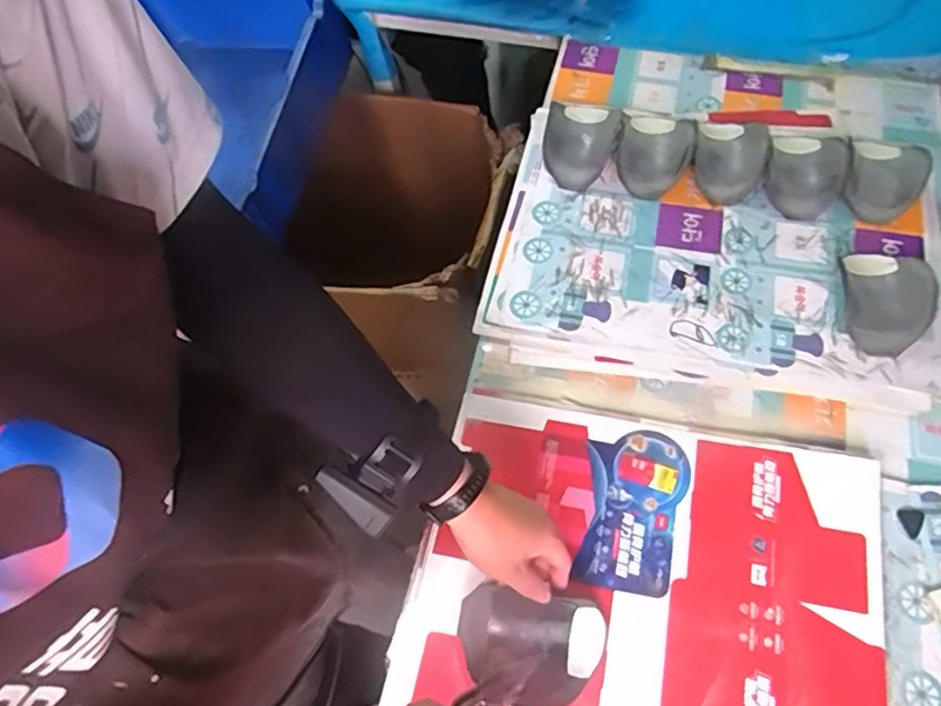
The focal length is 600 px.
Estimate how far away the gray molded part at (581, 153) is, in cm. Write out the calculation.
Opposite edges: (581, 104), (581, 193)
True span ≈ 13.0 cm
Span in pixels = 193 − 104 = 89 px
Distance from the camera = focal length × true span / span in pixels = 600 × 13.0 / 89 = 87.6 cm
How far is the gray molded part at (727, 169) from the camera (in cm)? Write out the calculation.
Opposite edges: (730, 123), (730, 205)
True span ≈ 11.3 cm
Span in pixels = 205 − 123 = 82 px
Distance from the camera = focal length × true span / span in pixels = 600 × 11.3 / 82 = 82.7 cm
